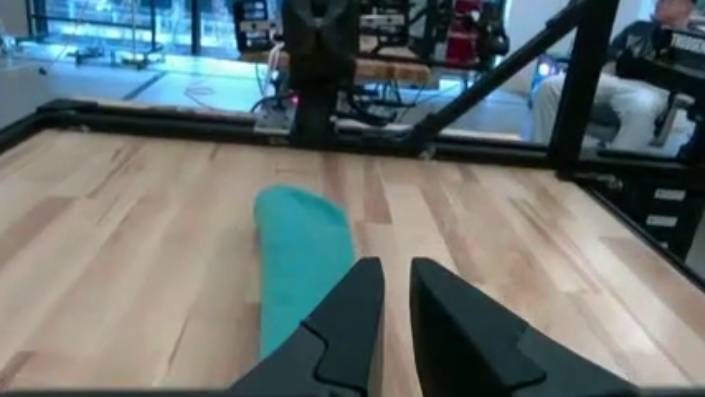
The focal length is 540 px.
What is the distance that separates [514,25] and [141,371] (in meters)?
4.504

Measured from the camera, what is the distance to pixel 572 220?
63.3 cm

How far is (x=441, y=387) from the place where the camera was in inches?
3.21

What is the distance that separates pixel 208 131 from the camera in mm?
800

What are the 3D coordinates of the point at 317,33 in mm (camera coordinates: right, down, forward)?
(-36, -169, 548)

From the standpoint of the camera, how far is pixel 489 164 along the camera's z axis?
32.64 inches

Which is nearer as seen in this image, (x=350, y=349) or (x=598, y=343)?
(x=350, y=349)

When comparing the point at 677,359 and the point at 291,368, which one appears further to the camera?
the point at 677,359

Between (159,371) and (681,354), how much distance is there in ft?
1.236

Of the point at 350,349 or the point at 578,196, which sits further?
the point at 578,196

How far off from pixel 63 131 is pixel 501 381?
2.756ft

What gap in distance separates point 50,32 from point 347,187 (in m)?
4.493

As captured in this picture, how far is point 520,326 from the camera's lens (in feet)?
0.247

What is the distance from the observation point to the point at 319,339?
0.071 metres

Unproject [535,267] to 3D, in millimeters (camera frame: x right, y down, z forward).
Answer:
(176, 66, 512)

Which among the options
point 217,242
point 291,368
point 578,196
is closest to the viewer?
point 291,368

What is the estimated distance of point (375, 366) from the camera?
68 millimetres

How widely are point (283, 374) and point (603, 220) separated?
0.659m

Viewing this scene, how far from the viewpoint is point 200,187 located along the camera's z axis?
0.624 m

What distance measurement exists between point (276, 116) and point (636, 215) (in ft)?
1.953

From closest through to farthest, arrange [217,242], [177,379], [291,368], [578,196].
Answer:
[291,368], [177,379], [217,242], [578,196]

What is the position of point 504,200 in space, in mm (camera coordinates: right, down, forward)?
(192, 3, 677)

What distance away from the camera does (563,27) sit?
741 mm
